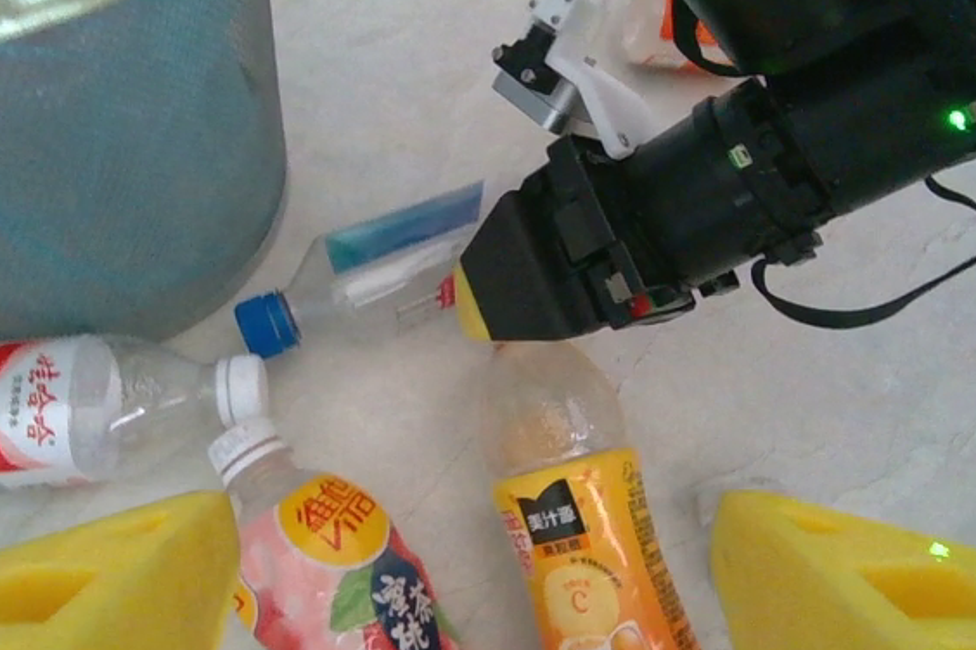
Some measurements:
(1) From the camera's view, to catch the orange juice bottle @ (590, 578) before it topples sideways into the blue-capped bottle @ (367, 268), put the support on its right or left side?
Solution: left
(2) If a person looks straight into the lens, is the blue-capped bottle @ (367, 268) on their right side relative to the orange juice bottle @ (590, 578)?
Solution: yes
